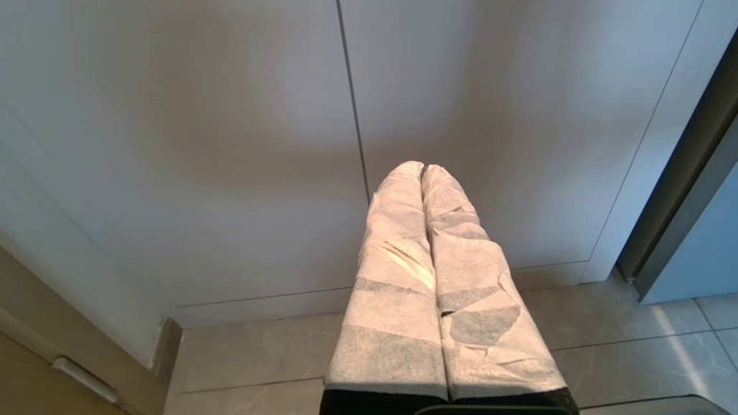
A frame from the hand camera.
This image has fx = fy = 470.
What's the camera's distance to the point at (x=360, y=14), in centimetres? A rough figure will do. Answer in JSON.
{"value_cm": 56}
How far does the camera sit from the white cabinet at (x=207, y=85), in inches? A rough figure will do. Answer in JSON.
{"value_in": 24}
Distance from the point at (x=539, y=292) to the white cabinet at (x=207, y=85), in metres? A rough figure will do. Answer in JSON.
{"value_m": 0.87}
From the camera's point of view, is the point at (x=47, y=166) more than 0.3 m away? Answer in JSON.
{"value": true}
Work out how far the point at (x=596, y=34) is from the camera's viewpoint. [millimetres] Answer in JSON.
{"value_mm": 617}
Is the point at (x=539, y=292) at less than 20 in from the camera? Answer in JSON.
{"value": false}
